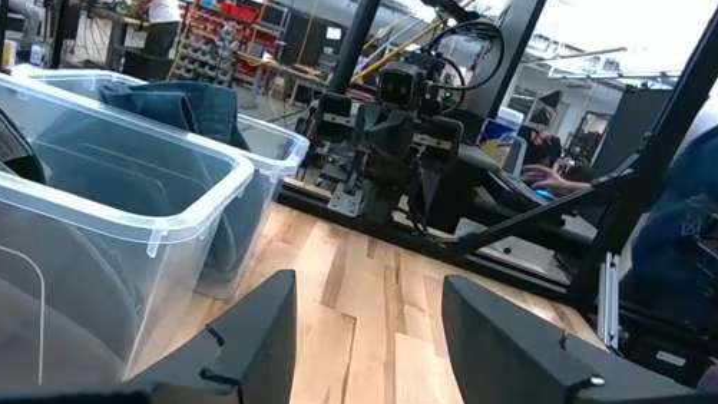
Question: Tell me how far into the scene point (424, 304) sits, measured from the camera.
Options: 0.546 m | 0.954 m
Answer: 0.546 m

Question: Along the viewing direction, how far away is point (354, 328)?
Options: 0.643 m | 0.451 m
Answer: 0.451 m

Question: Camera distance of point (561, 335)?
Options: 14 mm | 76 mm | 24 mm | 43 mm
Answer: 76 mm

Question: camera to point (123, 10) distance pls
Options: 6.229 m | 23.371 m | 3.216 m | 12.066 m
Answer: 3.216 m

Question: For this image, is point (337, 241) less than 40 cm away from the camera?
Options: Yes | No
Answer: No

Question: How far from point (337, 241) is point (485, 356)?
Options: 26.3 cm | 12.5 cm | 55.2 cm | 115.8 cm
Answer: 55.2 cm

